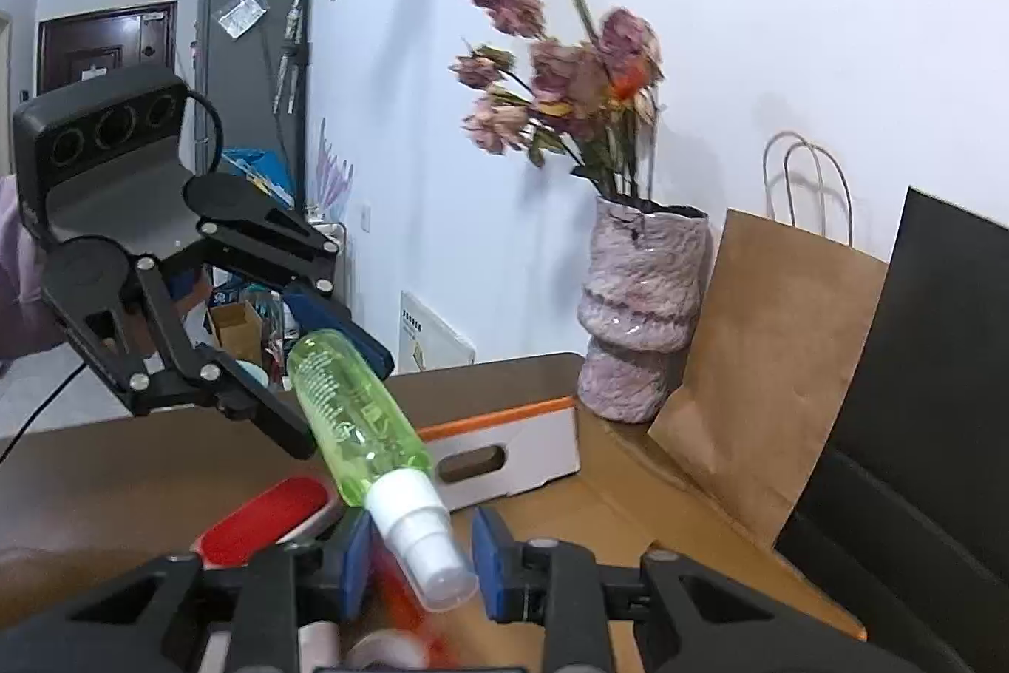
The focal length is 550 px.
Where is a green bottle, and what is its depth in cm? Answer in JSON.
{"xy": [381, 467], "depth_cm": 15.7}
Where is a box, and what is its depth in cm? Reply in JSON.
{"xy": [236, 324], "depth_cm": 219.8}
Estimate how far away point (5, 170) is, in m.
2.90
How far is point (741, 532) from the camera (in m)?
0.34
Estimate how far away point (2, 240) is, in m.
0.24
